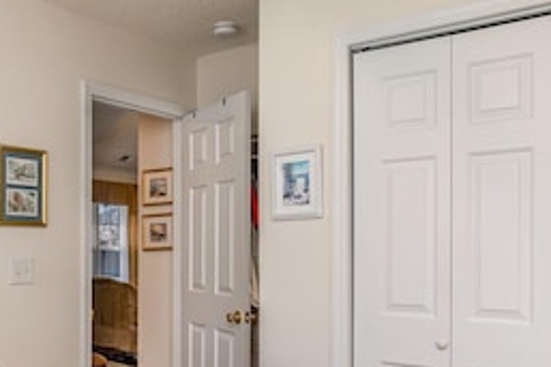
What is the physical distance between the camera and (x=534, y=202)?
246cm

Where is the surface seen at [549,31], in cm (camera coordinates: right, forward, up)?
(97, 251, 53)

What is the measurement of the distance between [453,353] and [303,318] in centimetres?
65

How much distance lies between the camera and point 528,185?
8.12 ft

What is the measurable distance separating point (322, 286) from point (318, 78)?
924 millimetres

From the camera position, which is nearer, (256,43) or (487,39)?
(487,39)

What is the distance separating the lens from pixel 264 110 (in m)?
3.05

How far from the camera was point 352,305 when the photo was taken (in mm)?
2768

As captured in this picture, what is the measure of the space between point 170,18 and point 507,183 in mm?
1958

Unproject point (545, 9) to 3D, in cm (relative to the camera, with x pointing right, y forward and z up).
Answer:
(95, 252, 60)

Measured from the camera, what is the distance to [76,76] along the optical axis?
10.9ft

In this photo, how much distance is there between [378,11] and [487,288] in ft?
4.01

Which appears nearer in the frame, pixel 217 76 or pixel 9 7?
pixel 9 7

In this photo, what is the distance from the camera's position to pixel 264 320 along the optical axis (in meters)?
2.94

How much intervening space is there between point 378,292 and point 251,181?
3.28 feet

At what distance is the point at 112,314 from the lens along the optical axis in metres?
7.43

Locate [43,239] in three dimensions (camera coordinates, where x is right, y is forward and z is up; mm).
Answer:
(-1181, 3062, -284)

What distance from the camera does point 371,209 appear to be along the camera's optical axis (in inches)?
109

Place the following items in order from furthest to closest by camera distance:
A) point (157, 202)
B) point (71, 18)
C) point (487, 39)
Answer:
point (157, 202) → point (71, 18) → point (487, 39)

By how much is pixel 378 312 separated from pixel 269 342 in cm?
54

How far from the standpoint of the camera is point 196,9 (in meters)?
3.41

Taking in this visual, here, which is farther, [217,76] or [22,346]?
[217,76]

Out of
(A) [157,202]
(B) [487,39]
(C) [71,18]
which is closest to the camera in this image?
(B) [487,39]
